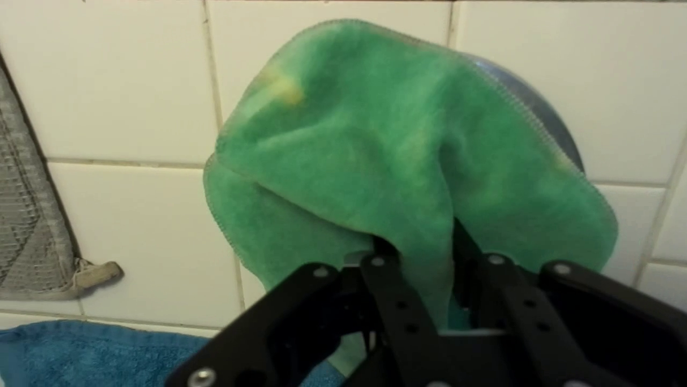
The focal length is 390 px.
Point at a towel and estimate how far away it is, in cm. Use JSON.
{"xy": [380, 143], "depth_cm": 14.4}
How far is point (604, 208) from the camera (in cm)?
16.4
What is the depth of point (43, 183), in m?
0.216
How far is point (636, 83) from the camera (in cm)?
17.6
